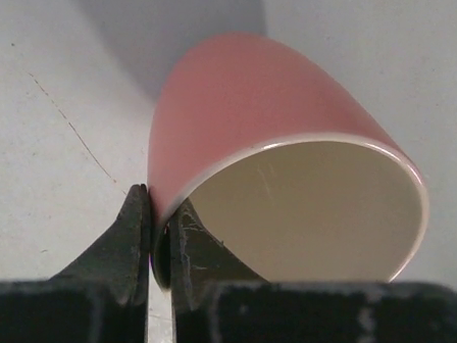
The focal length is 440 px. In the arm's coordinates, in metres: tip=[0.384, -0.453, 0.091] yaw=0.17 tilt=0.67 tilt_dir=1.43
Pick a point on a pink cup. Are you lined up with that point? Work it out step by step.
Pink cup: at (297, 178)
Spot straight below the gripper: (133, 147)
Gap right in the picture: about 0.055 m
Gap up in the picture: about 0.000 m
Picture right, in the arm's axes = (cos(yaw), sin(yaw)) = (cos(0.17), sin(0.17)) = (0.986, 0.169)
Picture up, in the arm's axes = (-sin(yaw), cos(yaw)) = (-0.169, 0.986)
Move = gap right * picture right + gap up * picture up = 0.055 * (0.986, 0.169) + 0.000 * (-0.169, 0.986) = (0.054, 0.009) m
New position = tip + move = (0.384, -0.453) + (0.054, 0.009) = (0.438, -0.444) m
Length of the move = sqrt(0.054^2 + 0.009^2) = 0.055 m
Lined up (within 0.02 m)? 0.055 >= 0.02, so no
